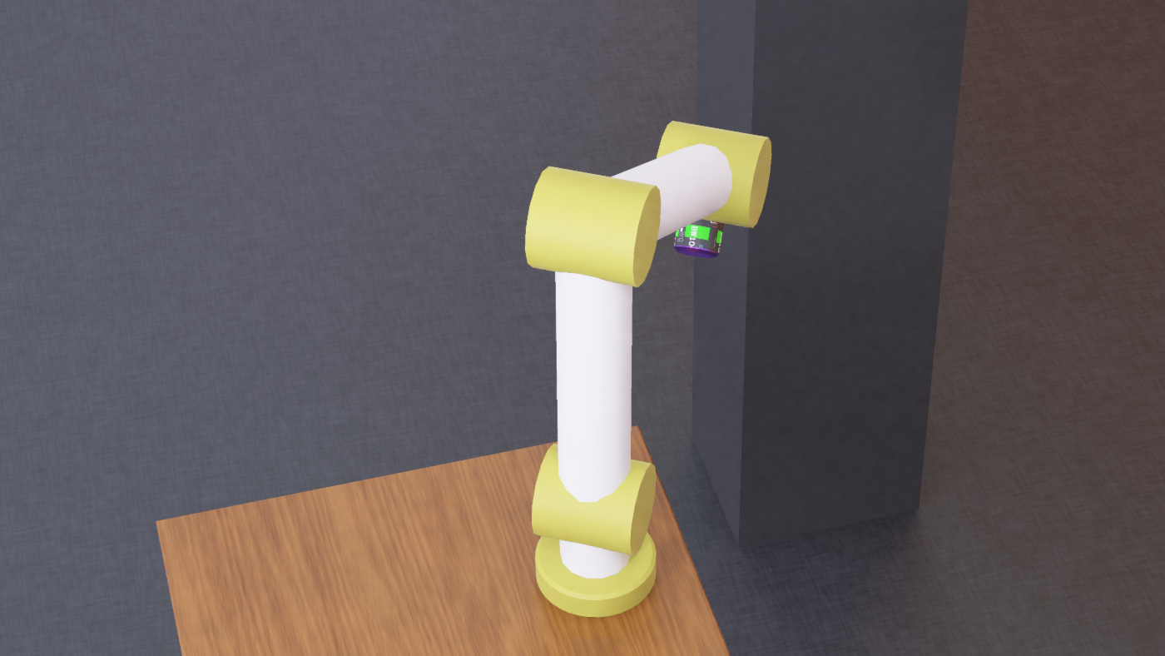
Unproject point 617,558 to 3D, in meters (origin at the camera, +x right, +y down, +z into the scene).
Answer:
(0.037, 0.245, 2.798)

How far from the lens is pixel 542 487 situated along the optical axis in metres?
2.74

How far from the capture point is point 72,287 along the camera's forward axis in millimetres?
4640

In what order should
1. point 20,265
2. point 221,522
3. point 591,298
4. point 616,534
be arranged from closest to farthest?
point 591,298
point 616,534
point 221,522
point 20,265

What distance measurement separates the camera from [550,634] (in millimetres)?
2797

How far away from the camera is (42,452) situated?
4338mm

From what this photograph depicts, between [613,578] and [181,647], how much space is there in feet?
1.52

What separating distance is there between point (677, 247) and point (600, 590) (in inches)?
17.94

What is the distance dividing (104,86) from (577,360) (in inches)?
105.15

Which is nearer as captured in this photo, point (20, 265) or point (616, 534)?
point (616, 534)

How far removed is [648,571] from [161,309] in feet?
6.47

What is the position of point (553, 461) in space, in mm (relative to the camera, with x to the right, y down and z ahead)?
(-30, 140, 2756)

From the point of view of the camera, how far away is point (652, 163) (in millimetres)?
2688

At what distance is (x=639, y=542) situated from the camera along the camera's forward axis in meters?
2.78

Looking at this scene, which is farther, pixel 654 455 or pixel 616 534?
pixel 654 455

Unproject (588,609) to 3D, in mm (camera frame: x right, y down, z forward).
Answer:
(7, 300, 2802)

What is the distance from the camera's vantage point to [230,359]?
14.750ft

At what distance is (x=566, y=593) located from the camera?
2.80 m

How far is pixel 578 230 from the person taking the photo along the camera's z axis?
8.209 feet

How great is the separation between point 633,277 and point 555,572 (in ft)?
1.45

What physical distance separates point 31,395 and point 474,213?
86.8 cm

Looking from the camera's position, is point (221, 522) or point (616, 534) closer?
point (616, 534)

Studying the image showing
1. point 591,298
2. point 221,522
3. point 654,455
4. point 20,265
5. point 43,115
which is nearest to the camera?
point 591,298
